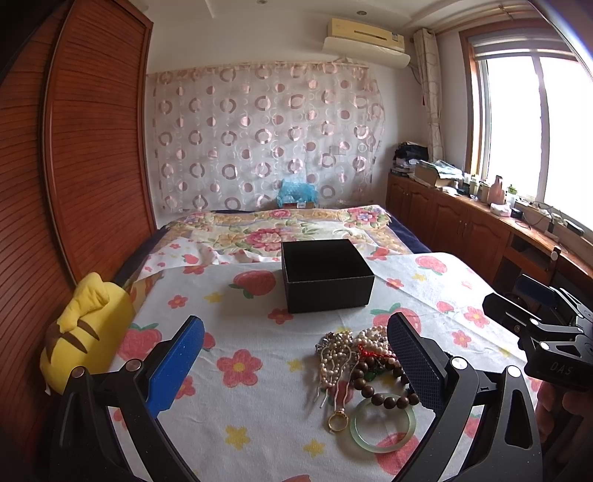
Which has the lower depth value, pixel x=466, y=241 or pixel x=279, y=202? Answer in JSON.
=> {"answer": "pixel x=466, y=241"}
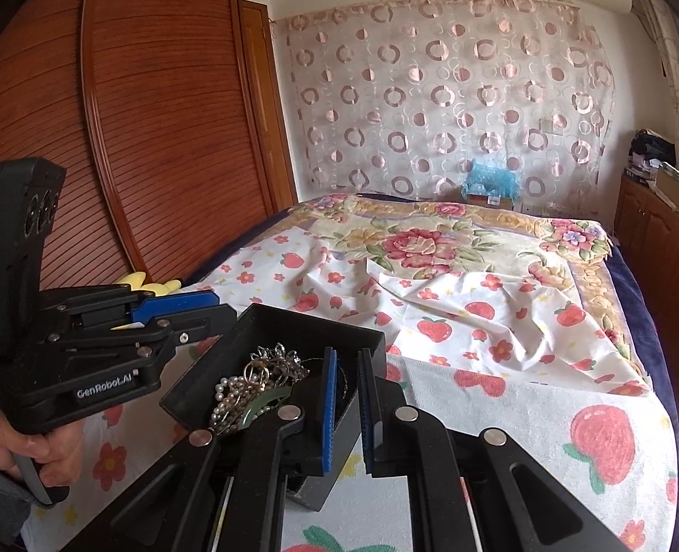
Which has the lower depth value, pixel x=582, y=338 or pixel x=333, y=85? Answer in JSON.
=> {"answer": "pixel x=582, y=338"}
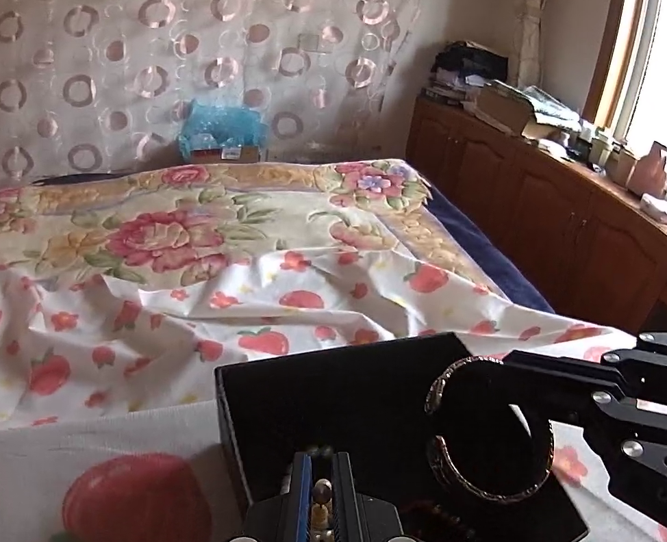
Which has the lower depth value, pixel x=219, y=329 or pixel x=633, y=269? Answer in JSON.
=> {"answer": "pixel x=219, y=329"}
